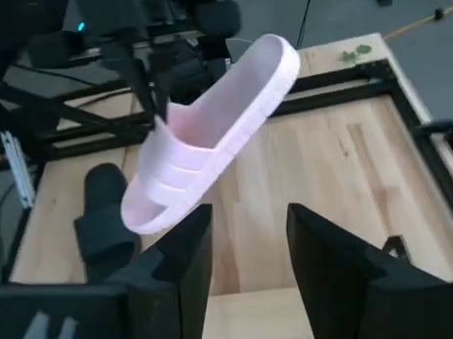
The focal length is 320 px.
Q: Along the approach direction, how far is the pink slide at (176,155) past the fingertips? In centimeters, please.
A: about 18.0 centimeters
Q: aligned with the pink slide within 5 centimeters? (yes/no)
A: no
